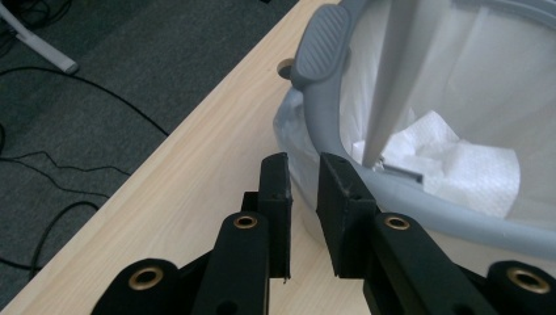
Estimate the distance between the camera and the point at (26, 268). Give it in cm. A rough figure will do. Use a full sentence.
The point at (26, 268) has a depth from the camera of 101 centimeters.

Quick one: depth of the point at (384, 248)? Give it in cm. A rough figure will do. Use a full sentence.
By my estimate, the point at (384, 248) is 6 centimeters from the camera.

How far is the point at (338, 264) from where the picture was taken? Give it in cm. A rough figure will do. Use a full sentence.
The camera is separated from the point at (338, 264) by 8 centimeters.

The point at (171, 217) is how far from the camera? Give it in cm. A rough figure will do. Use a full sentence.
In camera coordinates, the point at (171, 217) has a depth of 39 centimeters.

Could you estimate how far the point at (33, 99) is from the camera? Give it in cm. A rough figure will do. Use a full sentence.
The distance from the camera to the point at (33, 99) is 133 centimeters.

